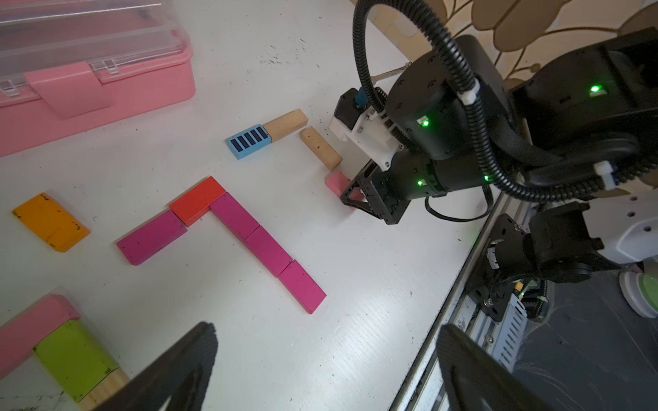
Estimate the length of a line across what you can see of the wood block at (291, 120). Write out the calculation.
Actual span ≈ 7.1 cm
Edges: (268, 133), (305, 114)
Span in the image = √((305 - 268)² + (133 - 114)²) = 42 px
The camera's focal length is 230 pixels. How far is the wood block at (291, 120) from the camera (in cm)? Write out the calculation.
Distance = focal length × actual span / span in the image = 230 × 7.1 / 42 = 38.9 cm
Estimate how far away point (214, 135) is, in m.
0.334
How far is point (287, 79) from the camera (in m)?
0.418
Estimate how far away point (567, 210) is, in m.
0.303
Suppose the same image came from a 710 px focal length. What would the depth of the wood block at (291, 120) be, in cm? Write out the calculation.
Distance = focal length × actual span / span in the image = 710 × 7.1 / 42 = 120.0 cm
